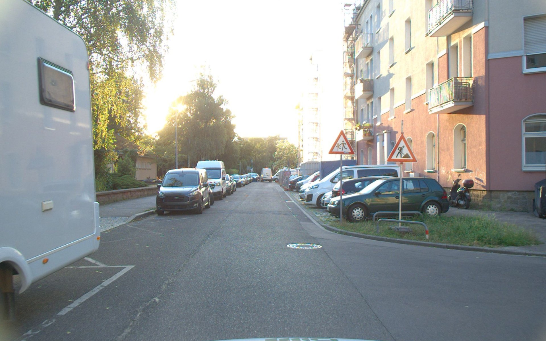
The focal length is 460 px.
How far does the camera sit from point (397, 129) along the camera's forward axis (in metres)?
30.6

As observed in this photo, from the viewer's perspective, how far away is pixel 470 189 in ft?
61.1

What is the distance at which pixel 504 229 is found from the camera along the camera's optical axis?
11.3m

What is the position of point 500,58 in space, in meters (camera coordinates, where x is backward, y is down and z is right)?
(-17.66, -4.02, 8.57)

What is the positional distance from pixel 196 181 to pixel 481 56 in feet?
41.9

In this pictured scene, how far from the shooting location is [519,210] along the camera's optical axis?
1726 cm

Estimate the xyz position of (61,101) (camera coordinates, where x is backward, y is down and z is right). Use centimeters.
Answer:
(-544, -75, -256)

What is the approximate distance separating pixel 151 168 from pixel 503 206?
4934 cm

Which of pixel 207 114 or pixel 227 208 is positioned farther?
pixel 207 114

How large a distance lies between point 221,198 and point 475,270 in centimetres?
2197

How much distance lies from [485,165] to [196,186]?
1185 centimetres

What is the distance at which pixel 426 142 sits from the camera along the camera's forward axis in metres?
25.2

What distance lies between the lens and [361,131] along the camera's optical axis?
131 ft

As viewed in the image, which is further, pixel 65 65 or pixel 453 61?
pixel 453 61

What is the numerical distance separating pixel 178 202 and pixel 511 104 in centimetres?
1317

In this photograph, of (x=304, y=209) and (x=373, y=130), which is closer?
(x=304, y=209)

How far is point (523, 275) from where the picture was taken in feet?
24.1

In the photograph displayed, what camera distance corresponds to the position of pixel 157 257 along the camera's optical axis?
8.73 metres

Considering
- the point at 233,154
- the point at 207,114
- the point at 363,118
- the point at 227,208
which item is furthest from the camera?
the point at 233,154

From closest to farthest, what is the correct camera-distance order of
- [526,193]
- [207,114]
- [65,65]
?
[65,65]
[526,193]
[207,114]

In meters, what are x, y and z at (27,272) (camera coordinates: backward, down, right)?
(-4.41, 0.96, -2.40)

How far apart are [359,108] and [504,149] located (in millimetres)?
26313

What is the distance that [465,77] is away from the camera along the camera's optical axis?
65.7 ft
